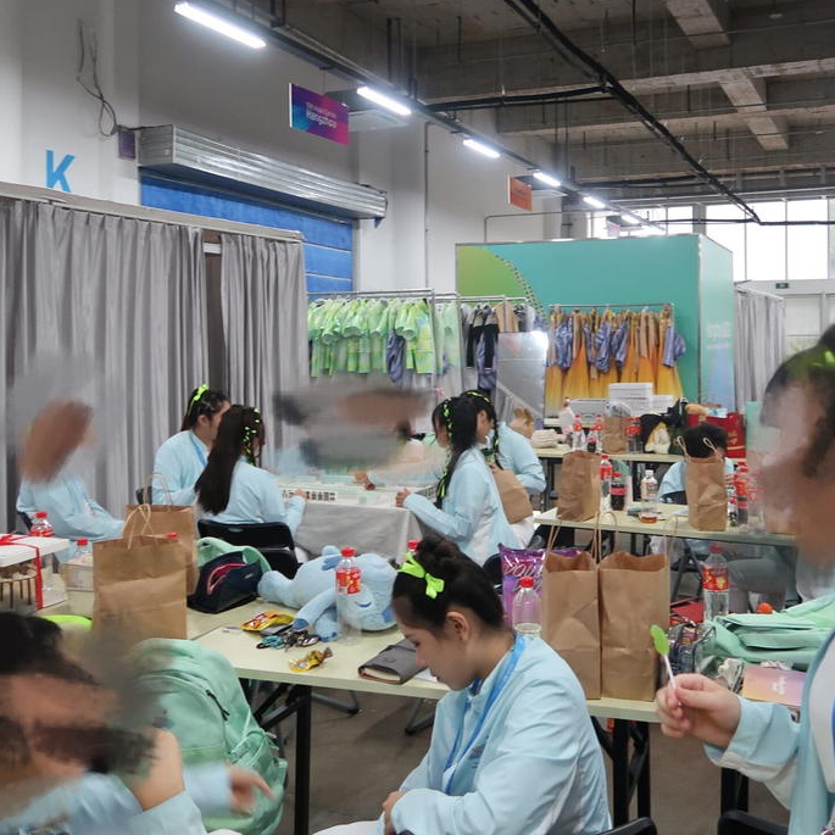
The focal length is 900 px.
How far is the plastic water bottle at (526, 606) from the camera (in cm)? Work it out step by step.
Endpoints: (525, 576), (527, 635)
Physical span ≈ 18.2 cm
Span in the image = √((527 − 525)² + (635 − 576)²) = 59 px
Distance from the camera = focal length × physical span ÷ span in the image = 900 × 18.2 ÷ 59 = 277.6 cm
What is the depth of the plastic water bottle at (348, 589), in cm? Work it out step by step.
Endpoints: (346, 547), (351, 631)
Physical span ≈ 27.4 cm
Span in the image = √((351 − 346)² + (631 − 547)²) = 84 px
Distance from the camera = focal length × physical span ÷ span in the image = 900 × 27.4 ÷ 84 = 293.6 cm
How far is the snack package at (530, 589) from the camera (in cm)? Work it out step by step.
Endpoints: (528, 548), (528, 632)
Physical span ≈ 26.6 cm
Span in the image = 632 − 548 = 84 px
Distance from the camera = focal length × physical span ÷ span in the image = 900 × 26.6 ÷ 84 = 285.0 cm
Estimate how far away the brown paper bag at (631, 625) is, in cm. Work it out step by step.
Endpoints: (634, 555), (634, 700)
Physical span ≈ 38.3 cm
Span in the image = 700 − 555 = 145 px
Distance from the camera = focal length × physical span ÷ span in the image = 900 × 38.3 ÷ 145 = 237.7 cm
